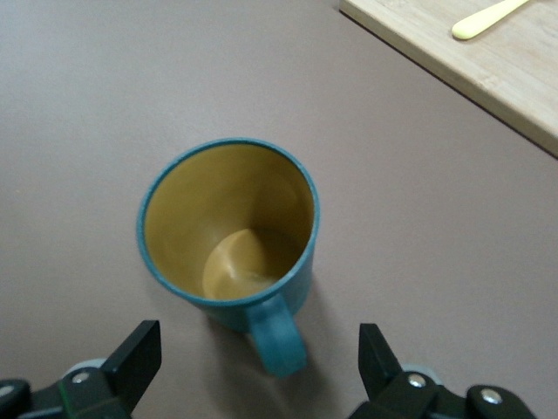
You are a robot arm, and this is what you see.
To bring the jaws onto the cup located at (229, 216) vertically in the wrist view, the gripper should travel 5.5 centimetres up.
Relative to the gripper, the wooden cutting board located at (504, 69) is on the right.
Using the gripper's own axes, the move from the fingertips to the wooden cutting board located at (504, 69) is 20.5 centimetres right, 17.6 centimetres up and 14.5 centimetres forward.
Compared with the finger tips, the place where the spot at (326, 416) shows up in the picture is lower.
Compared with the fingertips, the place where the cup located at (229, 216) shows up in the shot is higher.
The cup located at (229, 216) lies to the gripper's left.
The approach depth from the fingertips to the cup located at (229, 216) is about 6.8 centimetres.
